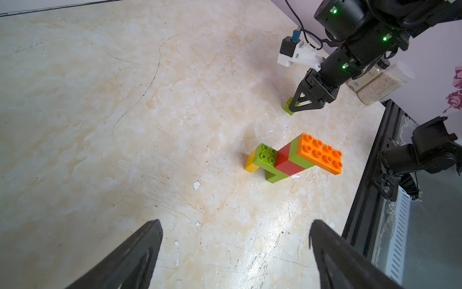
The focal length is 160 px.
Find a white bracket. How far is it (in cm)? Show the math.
Location: (304, 56)
Opposite edges: (299, 64), (302, 41)
Size in pixels = sqrt((302 - 299)**2 + (64 - 41)**2) = 23 px
Real size ~ 4.6 cm
Distance from the camera = focal length * real size / size in pixels = 160 * 4.6 / 23 = 32.0 cm
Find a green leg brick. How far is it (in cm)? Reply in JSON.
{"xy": [297, 160], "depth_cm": 22.6}
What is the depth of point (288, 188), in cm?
32.2
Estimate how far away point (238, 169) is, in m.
0.306
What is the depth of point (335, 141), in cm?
42.5
